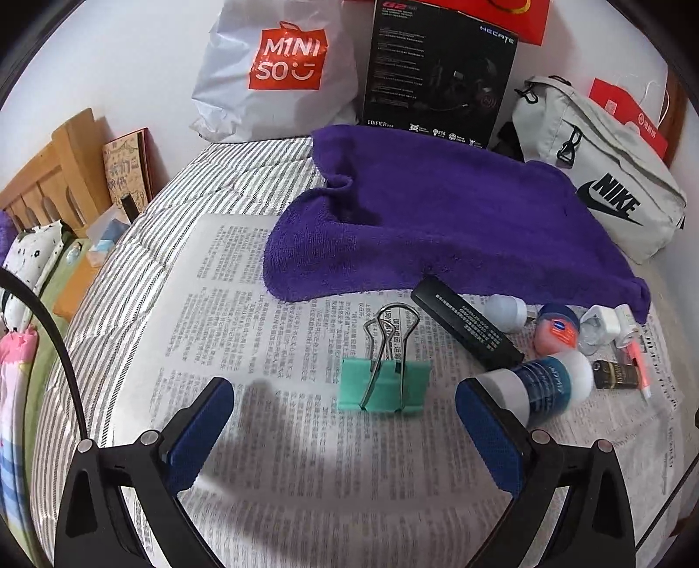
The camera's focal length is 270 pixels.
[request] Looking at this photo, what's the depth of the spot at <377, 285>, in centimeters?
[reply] 16.5 cm
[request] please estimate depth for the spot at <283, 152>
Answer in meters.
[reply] 0.291 m
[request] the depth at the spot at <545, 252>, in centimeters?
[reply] 20.5 cm
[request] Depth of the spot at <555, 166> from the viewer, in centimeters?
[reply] 27.0 cm
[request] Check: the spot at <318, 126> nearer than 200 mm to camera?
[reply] No
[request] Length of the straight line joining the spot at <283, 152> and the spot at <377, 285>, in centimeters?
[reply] 23.8 cm
